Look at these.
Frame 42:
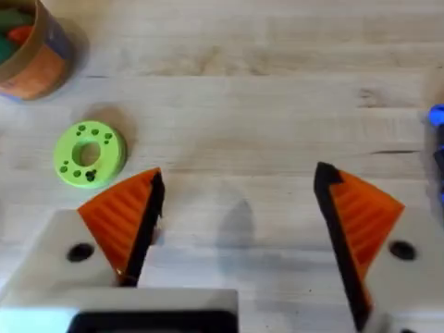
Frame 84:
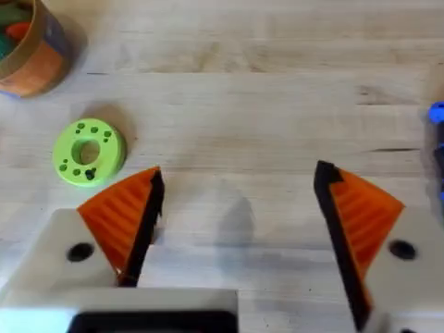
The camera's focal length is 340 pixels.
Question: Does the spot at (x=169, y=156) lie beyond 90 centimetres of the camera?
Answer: nope

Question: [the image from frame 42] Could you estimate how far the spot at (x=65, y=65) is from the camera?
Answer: around 46.7 centimetres

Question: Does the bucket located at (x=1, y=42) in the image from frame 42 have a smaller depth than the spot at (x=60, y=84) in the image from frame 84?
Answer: yep

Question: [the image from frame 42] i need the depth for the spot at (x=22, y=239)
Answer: around 44.0 centimetres

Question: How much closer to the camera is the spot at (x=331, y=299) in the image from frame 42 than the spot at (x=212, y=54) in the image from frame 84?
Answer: 8.0 centimetres

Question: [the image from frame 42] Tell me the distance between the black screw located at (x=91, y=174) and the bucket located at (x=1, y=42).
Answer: around 18.2 centimetres

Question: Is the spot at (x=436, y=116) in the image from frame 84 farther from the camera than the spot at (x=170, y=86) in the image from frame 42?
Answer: nope

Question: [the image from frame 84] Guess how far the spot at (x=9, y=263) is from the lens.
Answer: around 43.4 centimetres

